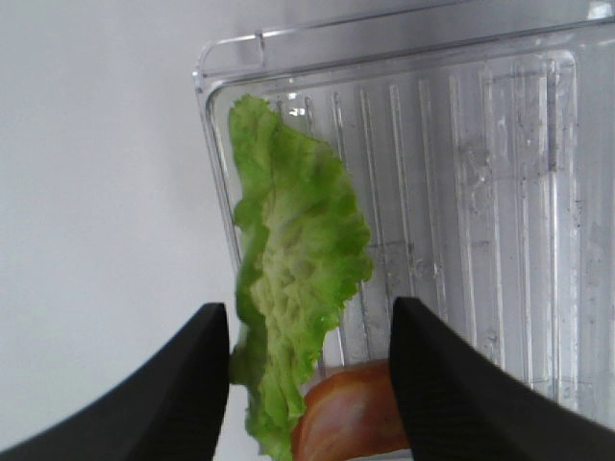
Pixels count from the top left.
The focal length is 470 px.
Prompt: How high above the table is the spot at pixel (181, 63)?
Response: Its height is 0.000 m.

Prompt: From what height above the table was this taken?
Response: It's 0.186 m up.

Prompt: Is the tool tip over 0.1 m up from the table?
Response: No.

